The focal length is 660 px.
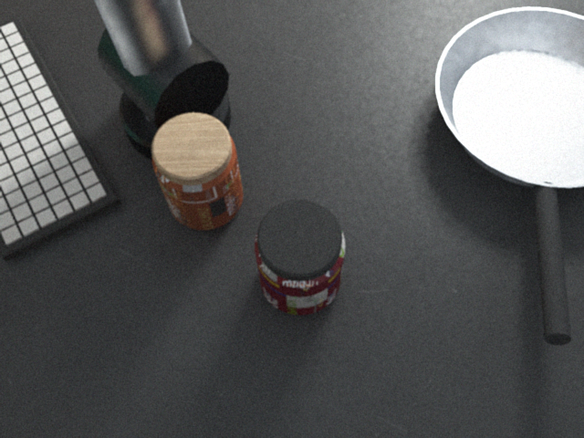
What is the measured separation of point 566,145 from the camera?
2.394 feet

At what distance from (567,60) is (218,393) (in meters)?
0.554

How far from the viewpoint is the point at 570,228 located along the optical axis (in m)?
0.689

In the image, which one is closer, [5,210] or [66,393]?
[66,393]

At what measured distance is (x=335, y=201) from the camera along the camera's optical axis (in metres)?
0.708

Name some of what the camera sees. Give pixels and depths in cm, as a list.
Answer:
- pan [524, 120]: 74.5 cm
- jar [198, 171]: 60.3 cm

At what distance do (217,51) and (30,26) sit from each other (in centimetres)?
24.1

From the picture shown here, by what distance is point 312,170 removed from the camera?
72.6 centimetres

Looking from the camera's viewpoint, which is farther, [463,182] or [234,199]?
[463,182]

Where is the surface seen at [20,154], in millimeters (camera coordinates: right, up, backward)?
(-297, 70, -722)

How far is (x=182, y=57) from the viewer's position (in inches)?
24.66

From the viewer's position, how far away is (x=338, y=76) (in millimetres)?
783

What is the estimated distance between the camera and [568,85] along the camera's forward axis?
76.7cm

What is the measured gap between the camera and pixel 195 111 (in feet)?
2.228

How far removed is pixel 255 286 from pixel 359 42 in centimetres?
33.8

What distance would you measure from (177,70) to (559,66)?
0.455 metres

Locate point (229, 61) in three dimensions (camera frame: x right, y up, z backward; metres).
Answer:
(-0.075, 0.190, -0.796)
